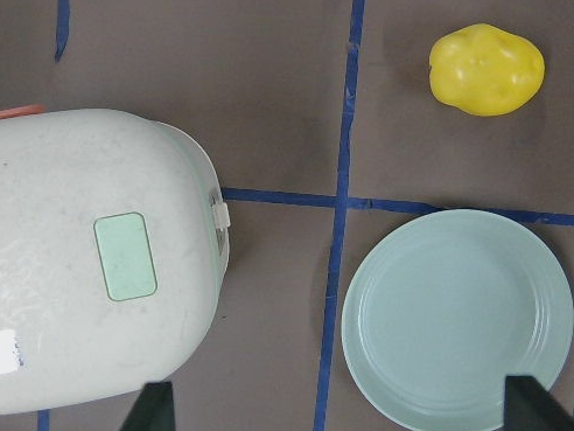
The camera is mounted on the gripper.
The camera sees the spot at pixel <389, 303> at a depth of 47.5 cm.
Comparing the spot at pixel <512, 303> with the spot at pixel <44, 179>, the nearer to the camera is the spot at pixel <44, 179>.
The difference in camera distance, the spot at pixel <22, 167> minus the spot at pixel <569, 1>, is -16.8 cm.
